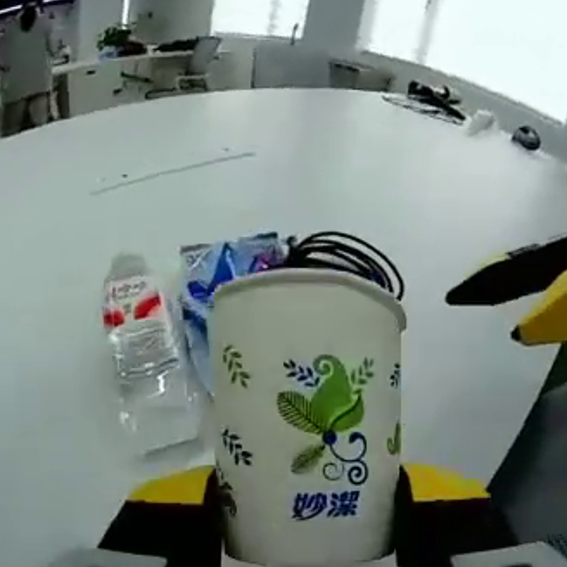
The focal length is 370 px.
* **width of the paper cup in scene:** 53 mm
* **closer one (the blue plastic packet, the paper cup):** the paper cup
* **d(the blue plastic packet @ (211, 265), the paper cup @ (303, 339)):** 226 mm
